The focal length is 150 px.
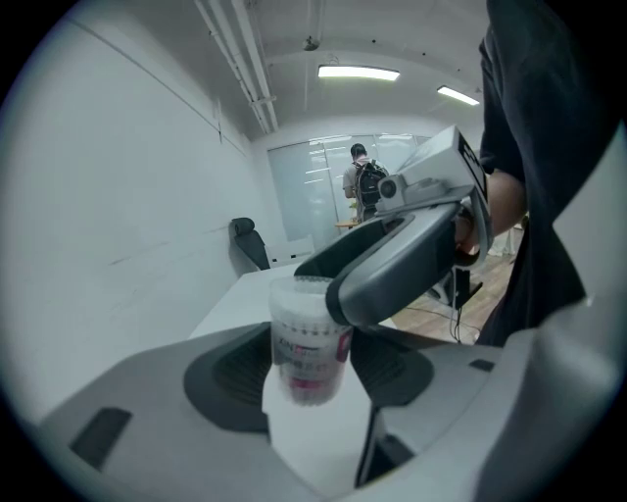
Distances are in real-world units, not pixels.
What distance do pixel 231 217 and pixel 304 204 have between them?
159.3 cm

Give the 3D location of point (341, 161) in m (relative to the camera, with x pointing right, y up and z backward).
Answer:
(0.543, 1.698, -2.525)

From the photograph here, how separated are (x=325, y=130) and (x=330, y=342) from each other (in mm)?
3239

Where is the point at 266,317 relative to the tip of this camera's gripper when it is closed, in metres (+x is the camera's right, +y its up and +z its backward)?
(-0.149, -0.151, -0.312)

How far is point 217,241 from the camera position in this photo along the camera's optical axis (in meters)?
1.030

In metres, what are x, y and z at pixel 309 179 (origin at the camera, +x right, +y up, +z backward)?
(-0.067, 1.307, -2.567)

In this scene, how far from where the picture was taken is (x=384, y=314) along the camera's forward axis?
59 millimetres

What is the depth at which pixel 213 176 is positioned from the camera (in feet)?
3.486

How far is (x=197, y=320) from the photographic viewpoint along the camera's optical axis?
64.7 cm

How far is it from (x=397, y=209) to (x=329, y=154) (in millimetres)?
2947

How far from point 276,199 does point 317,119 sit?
1.757m

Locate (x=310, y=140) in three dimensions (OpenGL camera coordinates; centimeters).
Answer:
(-4.9, 203.4, -235.9)

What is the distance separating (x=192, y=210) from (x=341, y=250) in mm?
1069

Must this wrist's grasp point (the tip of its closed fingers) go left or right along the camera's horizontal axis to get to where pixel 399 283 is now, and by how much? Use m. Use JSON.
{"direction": "right", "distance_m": 0.030}

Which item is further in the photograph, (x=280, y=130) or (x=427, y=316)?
(x=280, y=130)

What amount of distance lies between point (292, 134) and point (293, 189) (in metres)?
1.053

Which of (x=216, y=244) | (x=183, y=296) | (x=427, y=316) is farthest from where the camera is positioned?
(x=427, y=316)

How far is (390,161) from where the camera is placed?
8.464 feet

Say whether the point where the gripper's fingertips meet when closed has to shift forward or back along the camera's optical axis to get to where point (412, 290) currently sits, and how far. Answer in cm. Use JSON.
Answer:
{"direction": "back", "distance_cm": 5.1}

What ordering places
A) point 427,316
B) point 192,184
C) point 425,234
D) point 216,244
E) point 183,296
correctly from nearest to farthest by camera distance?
1. point 425,234
2. point 183,296
3. point 192,184
4. point 216,244
5. point 427,316

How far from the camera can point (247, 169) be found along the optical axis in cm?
195.0

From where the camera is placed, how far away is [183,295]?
603mm

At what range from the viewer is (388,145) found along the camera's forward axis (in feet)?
8.142

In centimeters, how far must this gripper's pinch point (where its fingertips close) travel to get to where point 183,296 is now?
85.4

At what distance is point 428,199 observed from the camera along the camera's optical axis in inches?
3.65

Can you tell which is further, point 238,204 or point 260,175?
point 260,175

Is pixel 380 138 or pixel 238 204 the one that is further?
pixel 380 138
